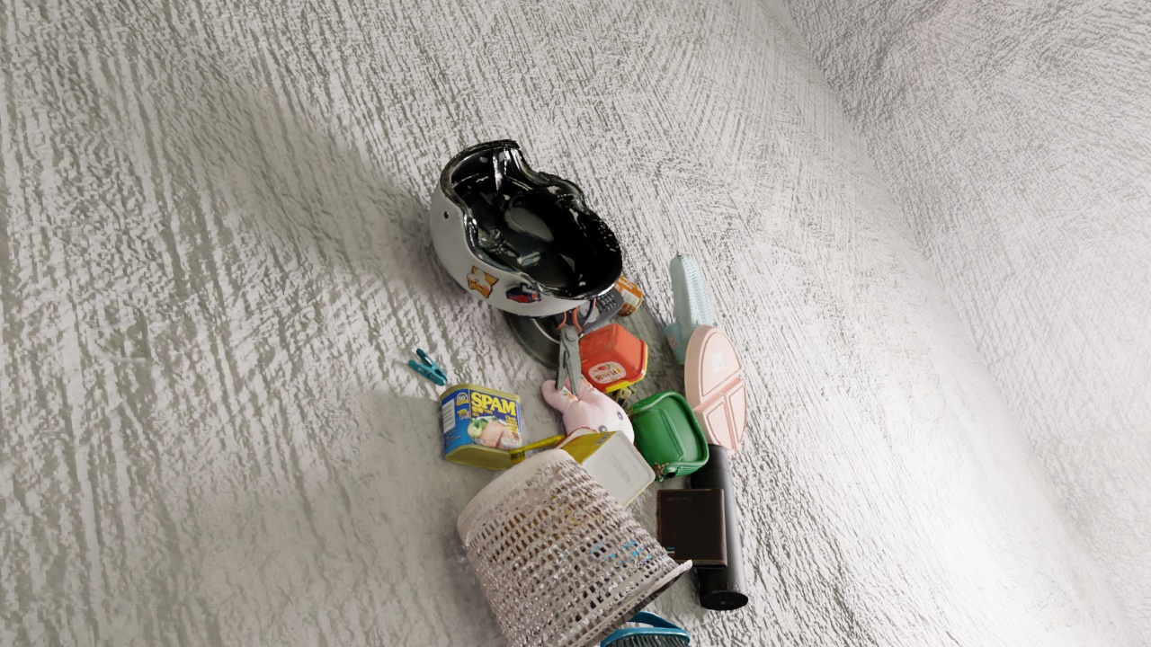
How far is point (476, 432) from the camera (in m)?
0.98
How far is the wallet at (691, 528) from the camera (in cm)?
117.5
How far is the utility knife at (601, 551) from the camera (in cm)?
107.3
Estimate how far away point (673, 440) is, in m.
1.20
